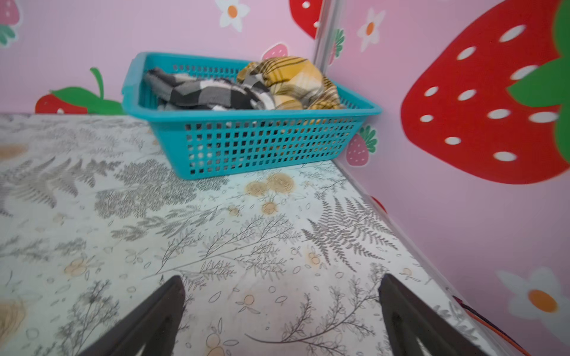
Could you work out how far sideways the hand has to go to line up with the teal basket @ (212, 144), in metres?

0.082 metres to the left

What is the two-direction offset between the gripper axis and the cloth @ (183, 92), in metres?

0.123 metres to the left / 0.060 metres up

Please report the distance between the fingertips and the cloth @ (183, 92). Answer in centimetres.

25.1 centimetres

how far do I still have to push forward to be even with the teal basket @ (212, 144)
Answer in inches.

6.8 inches

